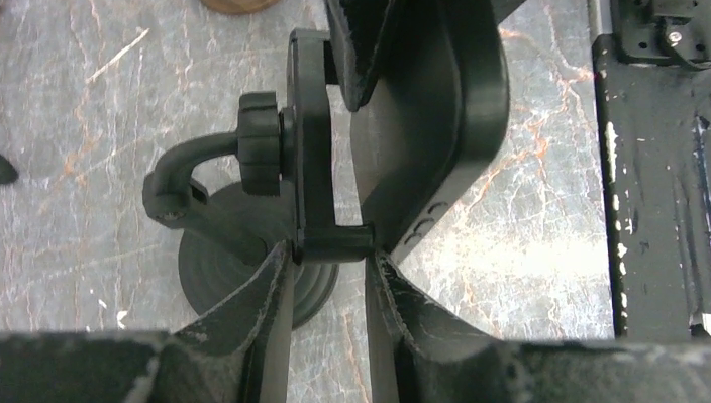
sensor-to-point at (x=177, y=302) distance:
11.9 in
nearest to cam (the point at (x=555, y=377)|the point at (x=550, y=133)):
The point at (x=555, y=377)
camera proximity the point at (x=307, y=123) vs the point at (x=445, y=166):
The point at (x=445, y=166)
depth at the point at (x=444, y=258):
12.0 in
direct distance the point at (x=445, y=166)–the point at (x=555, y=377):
1.6 in
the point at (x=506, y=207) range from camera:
12.3 in
